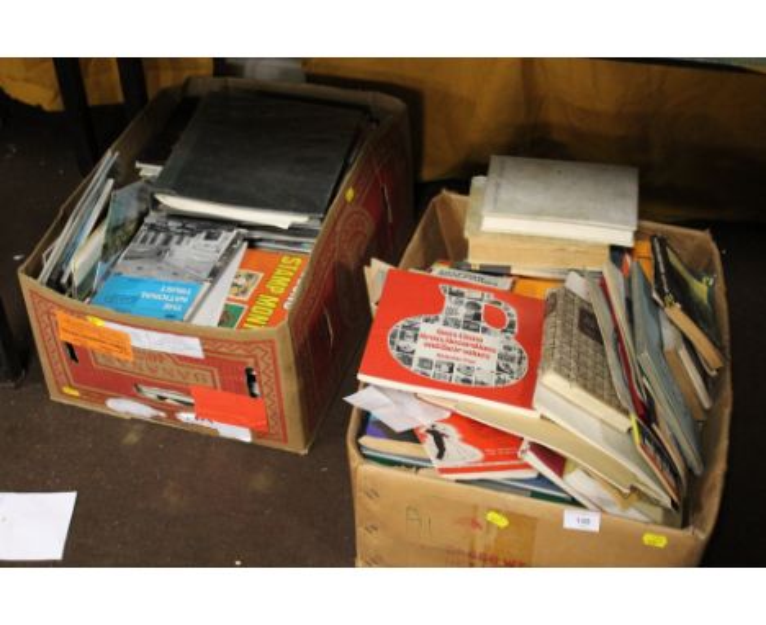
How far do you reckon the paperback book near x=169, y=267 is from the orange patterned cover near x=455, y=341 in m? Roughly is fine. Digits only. 0.4
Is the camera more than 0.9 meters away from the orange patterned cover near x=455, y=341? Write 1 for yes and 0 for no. 1
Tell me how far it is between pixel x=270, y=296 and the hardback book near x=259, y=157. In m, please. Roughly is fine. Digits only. 0.2
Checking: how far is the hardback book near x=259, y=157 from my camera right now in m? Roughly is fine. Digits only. 2.1
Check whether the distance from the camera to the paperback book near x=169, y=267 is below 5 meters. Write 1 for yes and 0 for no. 1
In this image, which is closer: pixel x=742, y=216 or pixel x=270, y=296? pixel x=270, y=296
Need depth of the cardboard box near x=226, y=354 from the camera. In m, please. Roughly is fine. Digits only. 1.9
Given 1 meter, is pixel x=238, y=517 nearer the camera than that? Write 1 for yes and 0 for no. 0
